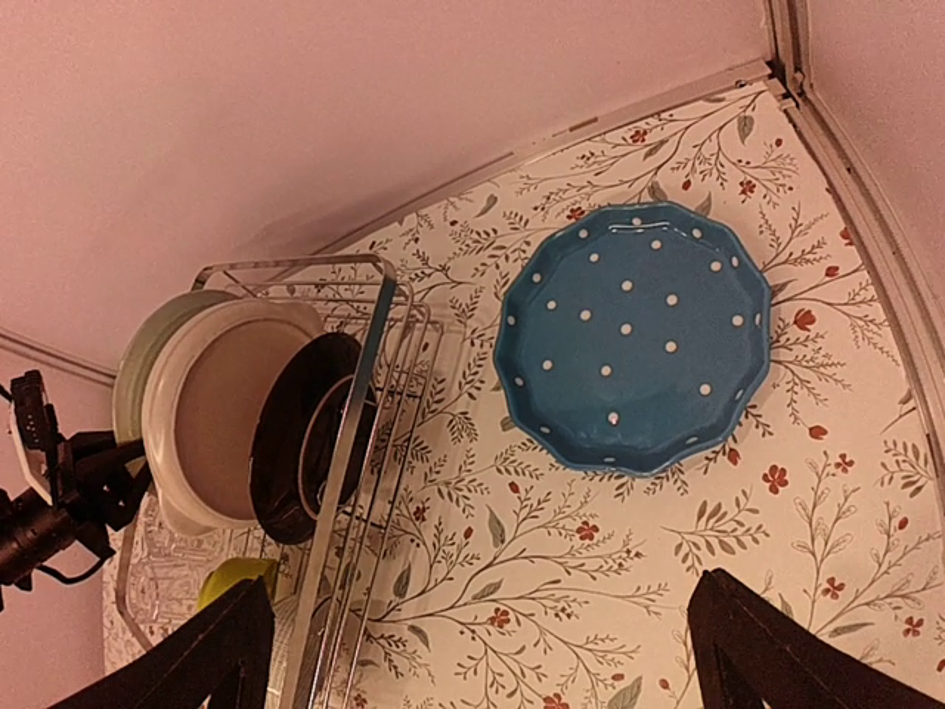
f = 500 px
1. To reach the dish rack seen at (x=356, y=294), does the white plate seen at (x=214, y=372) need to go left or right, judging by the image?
Right.
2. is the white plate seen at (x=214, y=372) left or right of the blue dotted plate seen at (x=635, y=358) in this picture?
Left.
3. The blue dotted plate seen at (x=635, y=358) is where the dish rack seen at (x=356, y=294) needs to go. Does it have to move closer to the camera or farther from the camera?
Closer.
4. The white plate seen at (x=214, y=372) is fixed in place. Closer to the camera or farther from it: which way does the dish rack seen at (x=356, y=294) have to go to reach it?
Closer.
